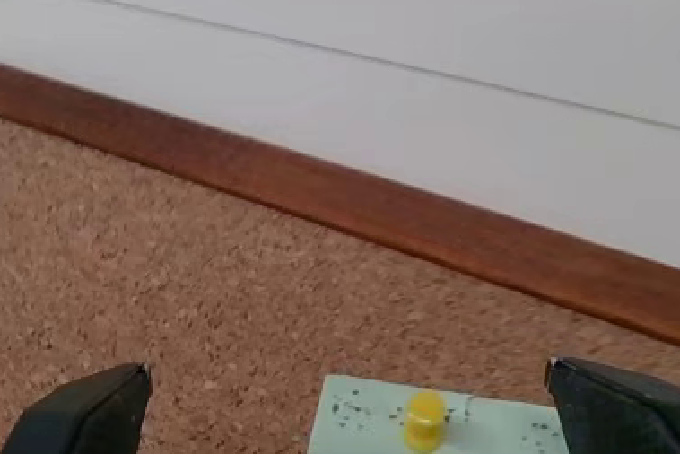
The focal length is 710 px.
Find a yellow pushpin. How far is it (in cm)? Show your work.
Location: (426, 406)
Edge pixels: (425, 390), (425, 453)
Span in pixels = 453 - 390 = 63 px
Actual span ~ 1.2 cm
Distance from the camera = focal length * actual span / span in pixels = 710 * 1.2 / 63 = 13.5 cm
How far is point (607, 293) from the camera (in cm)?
14.5
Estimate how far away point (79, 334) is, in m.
0.151
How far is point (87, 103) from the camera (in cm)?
19.2
